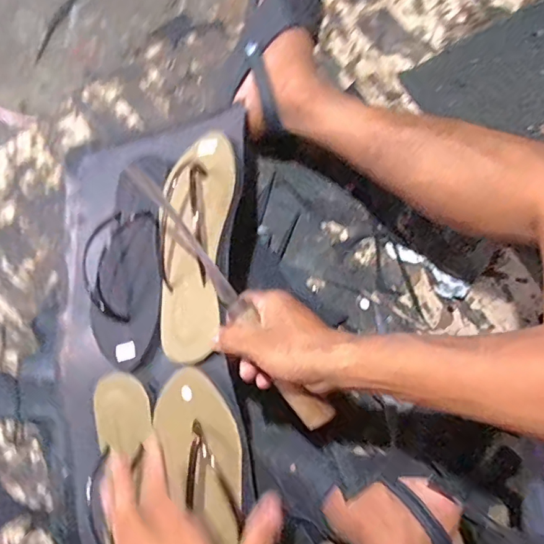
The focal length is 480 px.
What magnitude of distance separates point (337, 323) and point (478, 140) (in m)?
0.264

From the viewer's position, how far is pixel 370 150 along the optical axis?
52.0cm

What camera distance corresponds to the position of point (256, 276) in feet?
1.957

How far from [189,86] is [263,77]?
0.443 feet

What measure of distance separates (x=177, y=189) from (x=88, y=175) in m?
0.184

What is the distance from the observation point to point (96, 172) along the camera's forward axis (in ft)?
2.035

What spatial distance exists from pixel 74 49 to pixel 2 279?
0.339m

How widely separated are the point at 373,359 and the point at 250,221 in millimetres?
289

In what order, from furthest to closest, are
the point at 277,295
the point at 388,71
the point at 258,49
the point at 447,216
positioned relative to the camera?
1. the point at 388,71
2. the point at 258,49
3. the point at 447,216
4. the point at 277,295

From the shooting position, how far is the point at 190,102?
2.109ft

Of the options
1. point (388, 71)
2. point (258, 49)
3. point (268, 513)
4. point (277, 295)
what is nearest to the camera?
point (268, 513)

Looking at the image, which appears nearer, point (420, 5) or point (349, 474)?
point (349, 474)

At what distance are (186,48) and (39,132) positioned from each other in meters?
0.229

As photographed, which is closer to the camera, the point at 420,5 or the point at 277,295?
the point at 277,295

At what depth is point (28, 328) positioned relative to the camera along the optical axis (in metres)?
0.596

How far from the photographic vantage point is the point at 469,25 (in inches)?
25.31

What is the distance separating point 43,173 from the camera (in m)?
0.632

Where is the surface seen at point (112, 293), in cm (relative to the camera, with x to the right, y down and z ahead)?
(-17.5, 2.4, 52.6)

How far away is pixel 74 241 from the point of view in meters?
0.604

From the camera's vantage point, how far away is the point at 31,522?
54.9 cm

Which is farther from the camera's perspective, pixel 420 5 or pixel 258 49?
pixel 420 5

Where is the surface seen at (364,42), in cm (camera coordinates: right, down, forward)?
(12.7, -31.5, 65.8)

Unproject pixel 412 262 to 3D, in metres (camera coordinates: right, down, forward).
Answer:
(0.176, -0.012, 0.601)
